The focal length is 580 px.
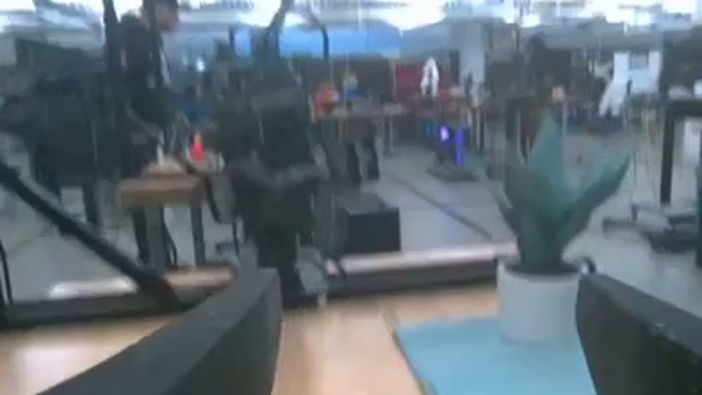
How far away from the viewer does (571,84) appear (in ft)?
13.02

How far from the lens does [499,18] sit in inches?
152.78

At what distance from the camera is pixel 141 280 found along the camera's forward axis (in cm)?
74.4

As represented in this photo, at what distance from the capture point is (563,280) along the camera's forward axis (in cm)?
59.5

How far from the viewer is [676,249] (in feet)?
11.69

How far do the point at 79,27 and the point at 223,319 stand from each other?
242.8 centimetres

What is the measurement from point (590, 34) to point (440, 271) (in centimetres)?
366.8

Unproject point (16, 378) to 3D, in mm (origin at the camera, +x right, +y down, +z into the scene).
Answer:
(-344, 187, 605)

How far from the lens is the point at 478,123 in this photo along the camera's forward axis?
12.973ft

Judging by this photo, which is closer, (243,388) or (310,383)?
(243,388)

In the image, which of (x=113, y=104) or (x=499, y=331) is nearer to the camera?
(x=499, y=331)

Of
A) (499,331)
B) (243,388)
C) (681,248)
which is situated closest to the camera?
(243,388)

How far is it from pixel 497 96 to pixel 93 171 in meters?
2.73

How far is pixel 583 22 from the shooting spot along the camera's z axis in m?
3.93

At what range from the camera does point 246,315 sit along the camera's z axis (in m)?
0.09

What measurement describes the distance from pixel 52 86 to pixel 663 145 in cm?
366.1

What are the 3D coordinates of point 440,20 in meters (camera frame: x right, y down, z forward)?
(0.594, -1.161, 3.812)

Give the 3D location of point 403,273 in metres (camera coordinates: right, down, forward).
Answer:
(0.077, 0.109, 0.835)

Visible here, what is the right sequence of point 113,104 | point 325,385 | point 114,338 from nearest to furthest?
1. point 325,385
2. point 114,338
3. point 113,104

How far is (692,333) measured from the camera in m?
0.07

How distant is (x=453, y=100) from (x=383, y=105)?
490 mm

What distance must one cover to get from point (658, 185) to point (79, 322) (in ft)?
13.09

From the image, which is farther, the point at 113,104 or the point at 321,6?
the point at 321,6
